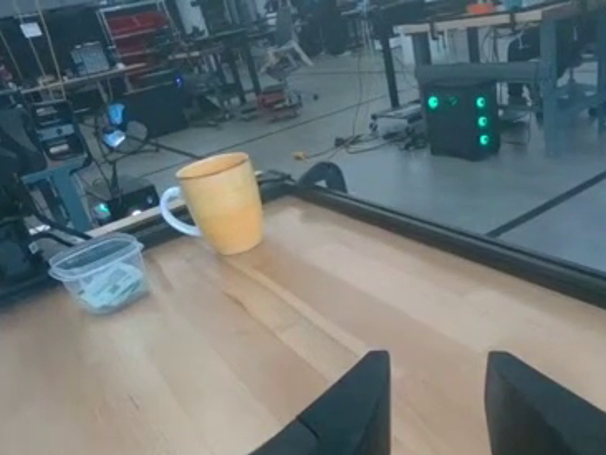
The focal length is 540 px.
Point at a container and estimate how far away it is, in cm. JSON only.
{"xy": [100, 267], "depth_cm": 54.3}
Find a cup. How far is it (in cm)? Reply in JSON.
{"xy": [217, 189], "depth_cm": 59.6}
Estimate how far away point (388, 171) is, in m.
3.650
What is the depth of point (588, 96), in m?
3.494
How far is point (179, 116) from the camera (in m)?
4.178
